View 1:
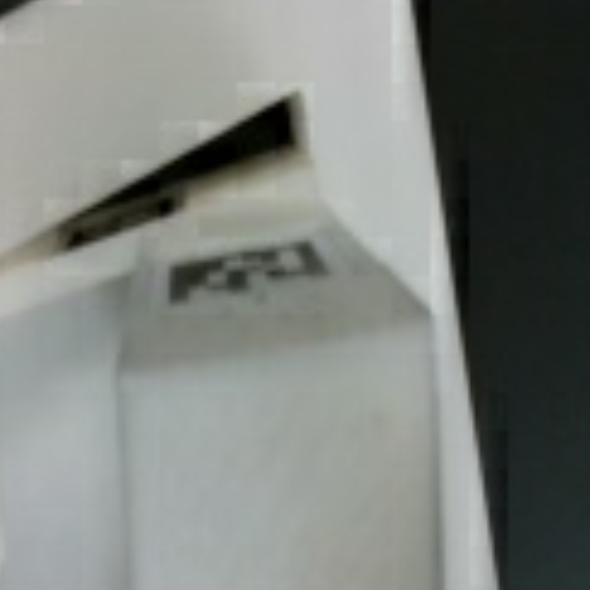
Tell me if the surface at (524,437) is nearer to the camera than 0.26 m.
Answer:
yes
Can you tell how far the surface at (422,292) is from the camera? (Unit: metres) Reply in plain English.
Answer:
I'd say 0.134 m.
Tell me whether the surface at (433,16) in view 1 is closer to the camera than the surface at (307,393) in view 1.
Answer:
no
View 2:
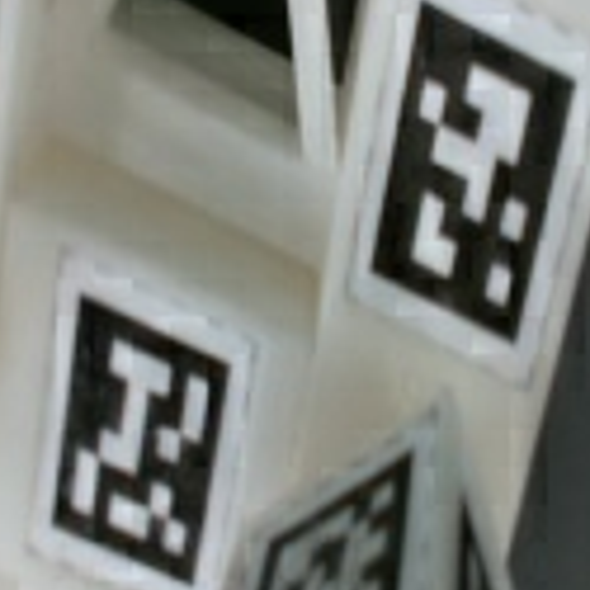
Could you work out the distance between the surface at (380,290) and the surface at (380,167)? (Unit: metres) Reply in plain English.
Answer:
Straight line: 0.009 m.
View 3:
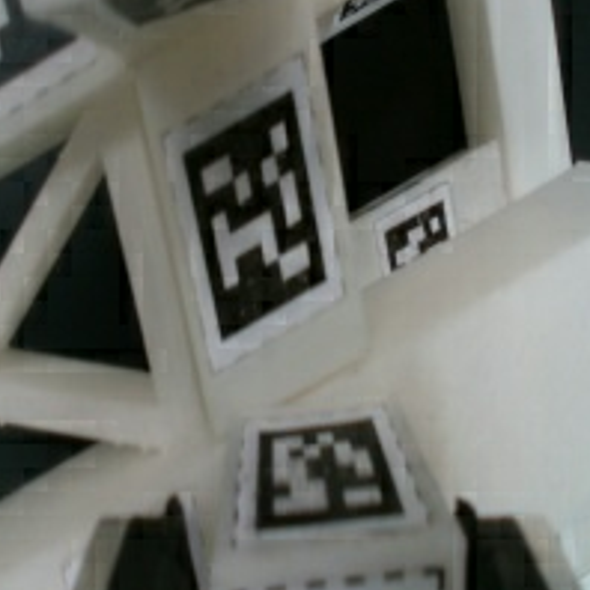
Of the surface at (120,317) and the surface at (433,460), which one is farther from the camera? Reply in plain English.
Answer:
I think the surface at (120,317).
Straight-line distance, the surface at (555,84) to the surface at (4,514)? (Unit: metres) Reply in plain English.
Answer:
About 0.176 m, straight-line.
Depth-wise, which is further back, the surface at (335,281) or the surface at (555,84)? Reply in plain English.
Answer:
I'd go with the surface at (555,84).
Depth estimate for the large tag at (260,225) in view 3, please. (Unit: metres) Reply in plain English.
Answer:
0.084 m from the camera.
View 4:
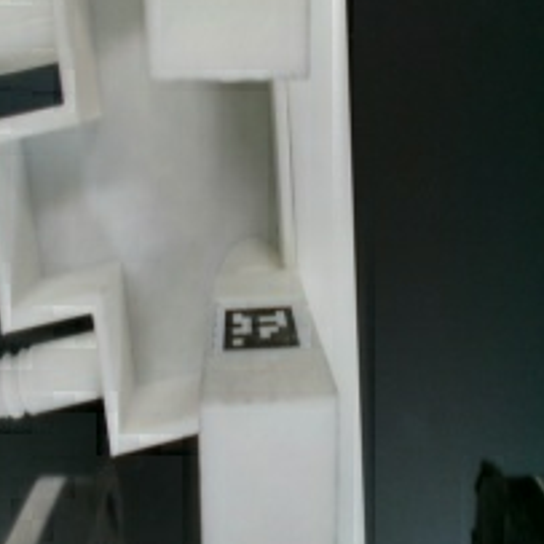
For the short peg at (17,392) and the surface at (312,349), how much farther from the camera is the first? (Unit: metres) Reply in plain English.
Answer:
Depth difference is 0.049 m.
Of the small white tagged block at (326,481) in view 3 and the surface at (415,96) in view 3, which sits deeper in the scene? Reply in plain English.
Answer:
I'd go with the surface at (415,96) in view 3.
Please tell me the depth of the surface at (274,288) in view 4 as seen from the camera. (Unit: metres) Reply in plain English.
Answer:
I'd say 0.138 m.
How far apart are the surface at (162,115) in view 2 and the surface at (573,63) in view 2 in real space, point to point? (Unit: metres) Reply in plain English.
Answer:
Around 0.052 m.
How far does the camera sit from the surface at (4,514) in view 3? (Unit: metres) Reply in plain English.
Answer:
Approximately 0.110 m.
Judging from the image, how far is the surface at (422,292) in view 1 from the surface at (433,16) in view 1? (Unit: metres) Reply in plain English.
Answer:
0.038 m
